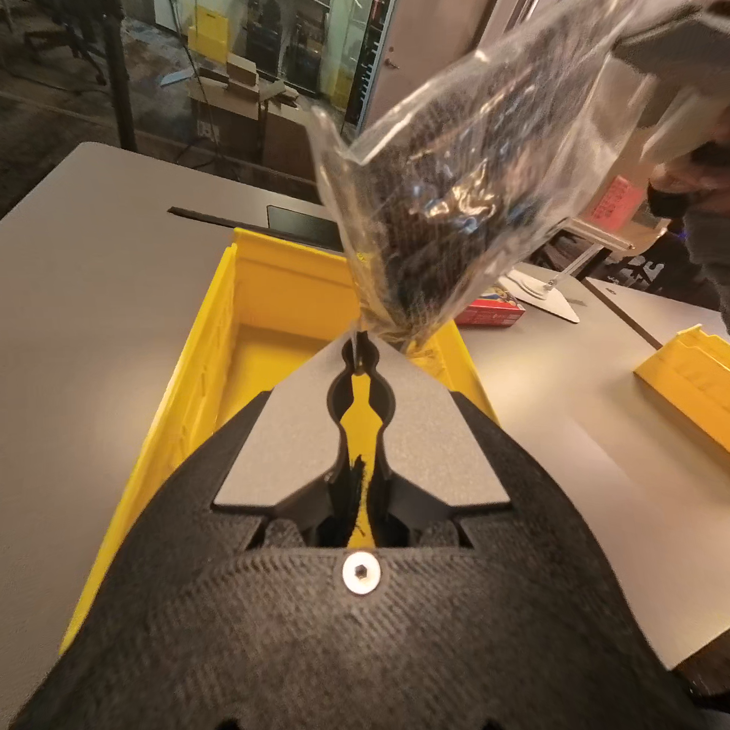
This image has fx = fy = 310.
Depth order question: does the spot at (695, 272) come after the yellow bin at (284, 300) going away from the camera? Yep.
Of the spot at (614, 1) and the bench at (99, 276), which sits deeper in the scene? That would be the bench at (99, 276).
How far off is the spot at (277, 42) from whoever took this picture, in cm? 367.3cm.
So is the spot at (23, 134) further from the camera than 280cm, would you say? Nope.
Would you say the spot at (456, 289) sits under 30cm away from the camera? Yep.
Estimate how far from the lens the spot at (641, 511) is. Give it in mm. Estimated at 366mm.
